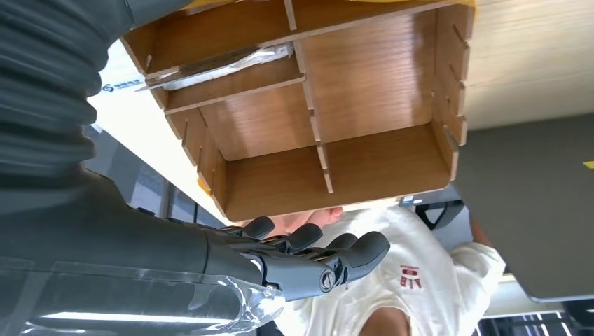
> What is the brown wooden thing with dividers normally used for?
It is used for sorting and storing small items in separate compartments.
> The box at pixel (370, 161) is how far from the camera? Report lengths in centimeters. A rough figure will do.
25
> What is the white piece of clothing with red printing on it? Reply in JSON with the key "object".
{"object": "shirt"}
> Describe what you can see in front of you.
A brown wooden organizer divided into compartments sits on a light-coloured table, with a clear plastic-wrapped item in one of its narrow sections. A black robotic hand reaches in from the left, and a person in a white shirt with a red print is close to the far side of the organizer. A dark grey surface is on the right.
